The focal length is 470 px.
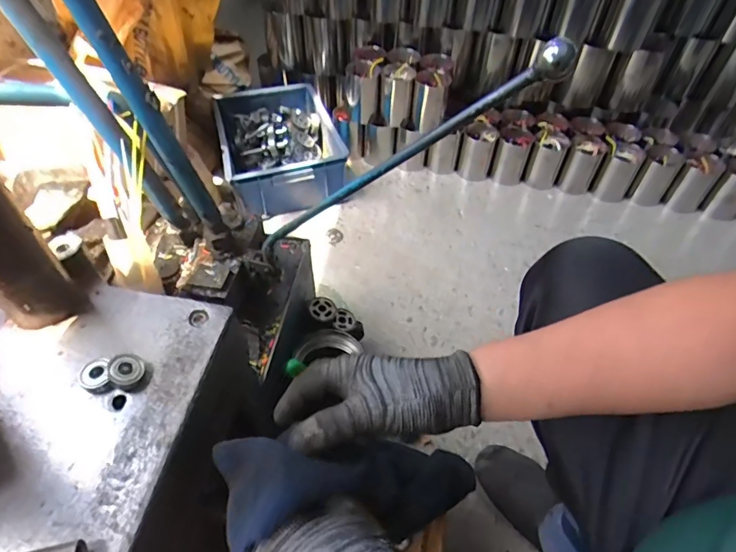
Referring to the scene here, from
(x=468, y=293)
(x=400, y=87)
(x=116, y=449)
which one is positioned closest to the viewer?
(x=116, y=449)

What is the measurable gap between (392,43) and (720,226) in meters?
0.944

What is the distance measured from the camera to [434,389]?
35.0cm

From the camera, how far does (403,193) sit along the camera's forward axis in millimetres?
1223

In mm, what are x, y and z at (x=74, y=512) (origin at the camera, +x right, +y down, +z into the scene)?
(-221, 178, 346)

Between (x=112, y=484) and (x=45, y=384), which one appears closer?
(x=112, y=484)

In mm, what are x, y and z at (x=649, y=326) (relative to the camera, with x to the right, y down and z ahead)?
(215, 39, 363)

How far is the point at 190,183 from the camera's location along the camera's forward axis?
54.0cm

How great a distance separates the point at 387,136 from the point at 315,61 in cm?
30.5

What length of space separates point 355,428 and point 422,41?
1181mm

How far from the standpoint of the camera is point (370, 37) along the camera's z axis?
1218 mm

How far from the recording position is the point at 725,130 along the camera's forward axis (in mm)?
1271

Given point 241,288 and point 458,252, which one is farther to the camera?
point 458,252

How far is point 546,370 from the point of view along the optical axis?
0.367 metres

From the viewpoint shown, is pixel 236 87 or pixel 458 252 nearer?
pixel 458 252

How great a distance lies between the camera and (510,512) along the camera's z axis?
0.728 m

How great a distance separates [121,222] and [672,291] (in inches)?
21.92

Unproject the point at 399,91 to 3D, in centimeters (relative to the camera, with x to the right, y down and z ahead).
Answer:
(7.9, -46.3, 117.3)

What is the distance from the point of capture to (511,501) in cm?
72.3

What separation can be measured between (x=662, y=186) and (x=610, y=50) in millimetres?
356

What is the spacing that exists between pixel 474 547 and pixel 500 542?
0.135 feet

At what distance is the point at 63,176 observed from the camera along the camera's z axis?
66.1cm

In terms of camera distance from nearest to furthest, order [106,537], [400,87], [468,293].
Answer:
1. [106,537]
2. [468,293]
3. [400,87]
